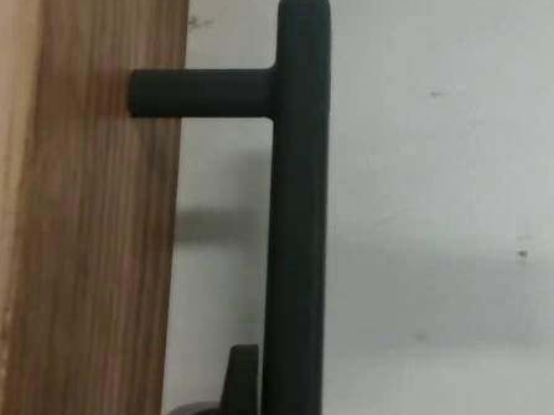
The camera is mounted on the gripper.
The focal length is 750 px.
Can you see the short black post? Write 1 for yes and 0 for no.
1

